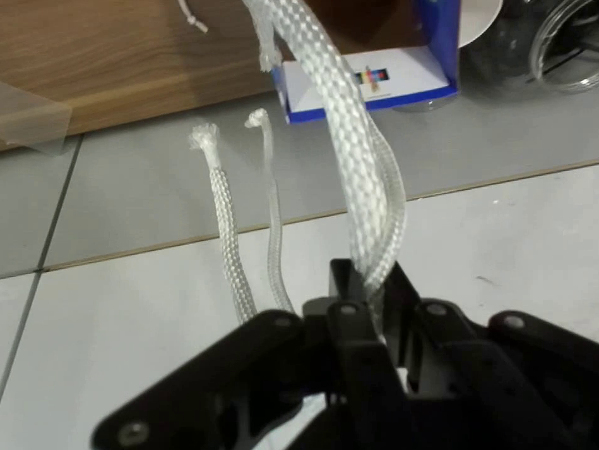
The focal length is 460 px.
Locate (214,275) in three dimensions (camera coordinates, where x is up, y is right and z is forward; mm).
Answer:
(-56, -93, 504)

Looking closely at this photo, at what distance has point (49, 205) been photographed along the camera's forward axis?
2.045 feet

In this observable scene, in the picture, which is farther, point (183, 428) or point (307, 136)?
point (307, 136)

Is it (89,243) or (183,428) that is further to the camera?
(89,243)

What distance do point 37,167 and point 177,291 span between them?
35.3 centimetres

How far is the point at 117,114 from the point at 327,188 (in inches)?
13.38

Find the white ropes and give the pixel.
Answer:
(346, 136)

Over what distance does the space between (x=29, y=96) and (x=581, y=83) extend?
714 mm

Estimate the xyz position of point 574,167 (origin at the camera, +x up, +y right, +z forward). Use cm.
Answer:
(6.4, 31.0, 53.6)

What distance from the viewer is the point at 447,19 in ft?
1.365

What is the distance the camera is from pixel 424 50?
1.549ft

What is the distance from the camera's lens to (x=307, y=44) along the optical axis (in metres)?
0.142

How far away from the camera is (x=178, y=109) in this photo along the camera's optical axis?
67.7cm

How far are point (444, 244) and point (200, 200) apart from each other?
0.977 feet

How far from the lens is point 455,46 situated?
41.9 cm

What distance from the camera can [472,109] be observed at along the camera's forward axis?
2.050 feet

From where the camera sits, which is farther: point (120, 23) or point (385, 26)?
point (120, 23)

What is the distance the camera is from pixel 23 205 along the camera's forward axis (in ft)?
2.073
